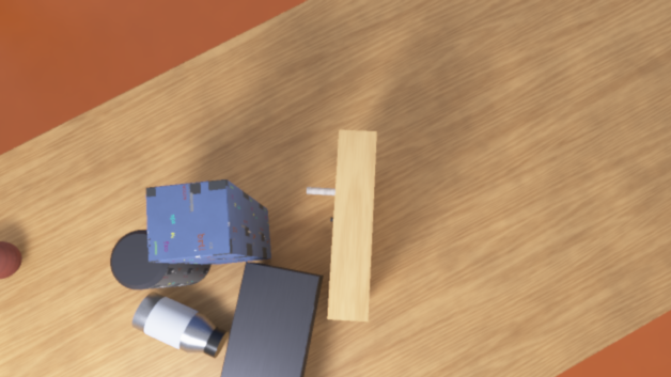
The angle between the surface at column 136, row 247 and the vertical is 90 deg.
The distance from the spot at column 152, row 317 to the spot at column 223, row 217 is 20.2 cm.
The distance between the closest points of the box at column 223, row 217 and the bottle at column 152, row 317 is 5.2 cm.
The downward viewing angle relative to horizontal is 80 deg.
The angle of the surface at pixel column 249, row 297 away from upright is 90 deg.
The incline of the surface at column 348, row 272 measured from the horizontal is 0 deg.
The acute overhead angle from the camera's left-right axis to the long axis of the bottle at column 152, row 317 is 23 deg.
